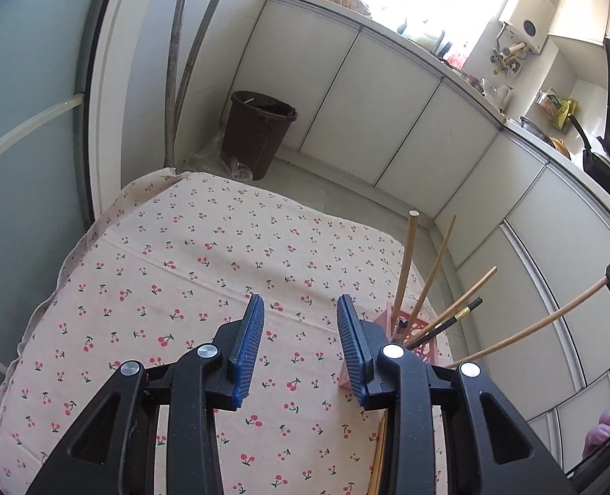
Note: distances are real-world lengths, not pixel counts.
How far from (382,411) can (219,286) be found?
27.4 centimetres

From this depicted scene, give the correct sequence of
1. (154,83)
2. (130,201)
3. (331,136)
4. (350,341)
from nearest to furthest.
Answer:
(350,341) < (130,201) < (154,83) < (331,136)

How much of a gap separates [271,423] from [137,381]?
0.756 feet

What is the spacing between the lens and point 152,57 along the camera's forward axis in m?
0.367

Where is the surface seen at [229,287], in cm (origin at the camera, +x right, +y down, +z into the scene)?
(-10.0, 5.3, 33.3)

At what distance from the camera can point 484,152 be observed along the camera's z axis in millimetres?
1017

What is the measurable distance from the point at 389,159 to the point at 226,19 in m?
0.916

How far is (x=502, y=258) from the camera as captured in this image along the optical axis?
31.11 inches

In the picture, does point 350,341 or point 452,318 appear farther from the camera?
point 452,318

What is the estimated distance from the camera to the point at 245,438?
20.9 centimetres

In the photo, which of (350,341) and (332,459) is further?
(332,459)

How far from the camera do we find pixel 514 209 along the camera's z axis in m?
0.782

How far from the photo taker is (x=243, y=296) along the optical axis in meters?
0.333

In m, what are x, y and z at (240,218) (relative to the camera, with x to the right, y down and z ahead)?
(-0.108, -0.048, 0.425)

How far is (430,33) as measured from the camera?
0.971 metres

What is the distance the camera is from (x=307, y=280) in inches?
15.26

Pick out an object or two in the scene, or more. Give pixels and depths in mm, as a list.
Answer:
- brown bucket (258, 131): 829 mm
- cherry-print tablecloth (201, 267): 334 mm

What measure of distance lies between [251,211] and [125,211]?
219 mm
